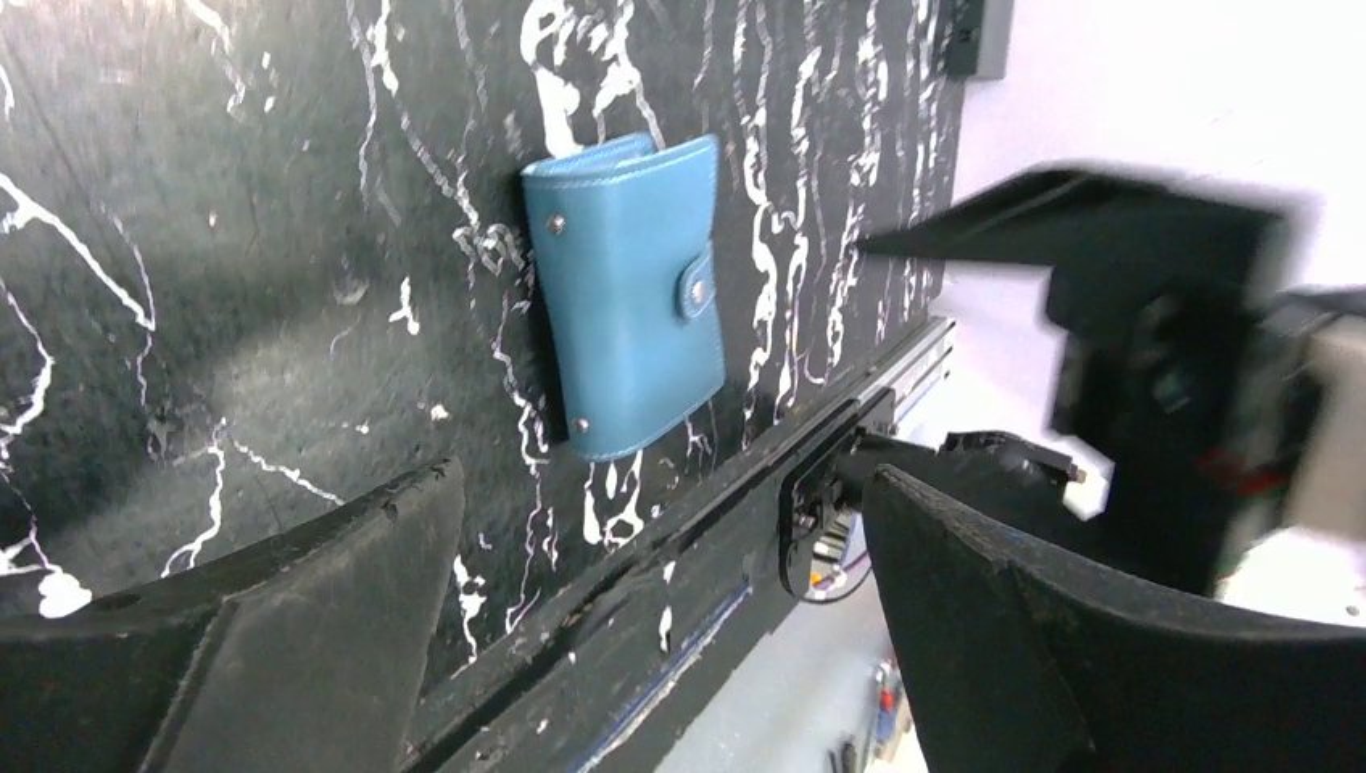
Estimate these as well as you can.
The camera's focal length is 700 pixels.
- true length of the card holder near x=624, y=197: 10.8 cm
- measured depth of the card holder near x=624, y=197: 21.9 cm
